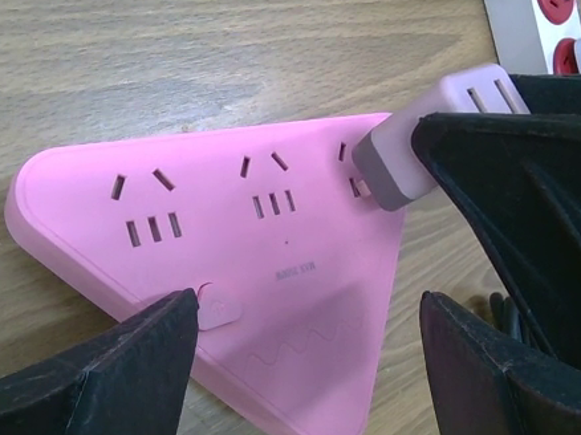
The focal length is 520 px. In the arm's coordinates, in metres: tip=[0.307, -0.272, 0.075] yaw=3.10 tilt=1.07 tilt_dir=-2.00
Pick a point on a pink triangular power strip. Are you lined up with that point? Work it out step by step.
Pink triangular power strip: at (259, 218)
Where the gripper would land if lowered vertically: (267, 298)
Error right in the picture ≈ -0.002 m
Error up in the picture ≈ 0.026 m
Picture right, in the arm's axes = (cos(yaw), sin(yaw)) = (cos(3.10), sin(3.10)) = (-0.999, 0.042)
Picture up, in the arm's axes = (-sin(yaw), cos(yaw)) = (-0.042, -0.999)
Move = error right × picture right + error up × picture up = -0.002 × (-0.999, 0.042) + 0.026 × (-0.042, -0.999) = (0.001, -0.026) m
Target = tip + move = (0.307, -0.272) + (0.001, -0.026) = (0.308, -0.298) m
Distance to move = √(0.001² + (-0.026)²) = 0.026 m
Lined up (within 0.02 m)? 0.026 ≥ 0.02, so no
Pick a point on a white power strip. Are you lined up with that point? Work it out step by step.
White power strip: at (527, 39)
Where the gripper would land if lowered vertically: (267, 298)
Error right in the picture ≈ 0.167 m
Error up in the picture ≈ 0.137 m
Picture right, in the arm's axes = (cos(yaw), sin(yaw)) = (cos(3.10), sin(3.10)) = (-0.999, 0.042)
Picture up, in the arm's axes = (-sin(yaw), cos(yaw)) = (-0.042, -0.999)
Move = error right × picture right + error up × picture up = 0.167 × (-0.999, 0.042) + 0.137 × (-0.042, -0.999) = (-0.173, -0.130) m
Target = tip + move = (0.307, -0.272) + (-0.173, -0.130) = (0.134, -0.402) m
Distance to move = √((-0.173)² + (-0.130)²) = 0.216 m
Lined up (within 0.02 m)? 0.216 ≥ 0.02, so no
